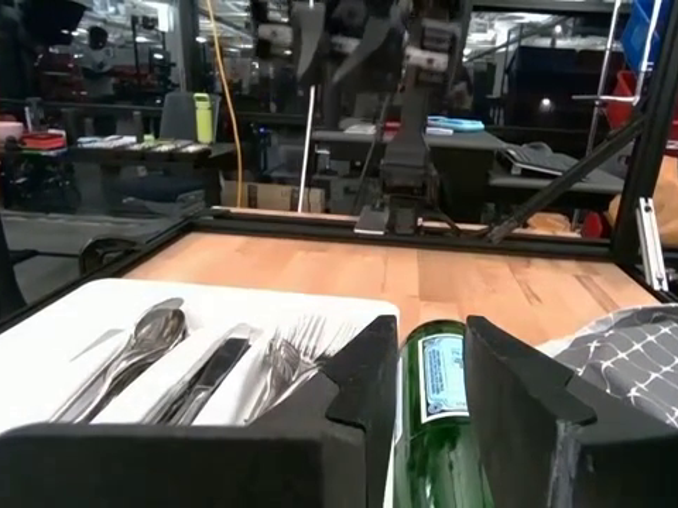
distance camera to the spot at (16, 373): 37 centimetres
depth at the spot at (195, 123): 284 centimetres
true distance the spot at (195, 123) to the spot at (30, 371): 267 centimetres
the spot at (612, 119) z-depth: 235 centimetres
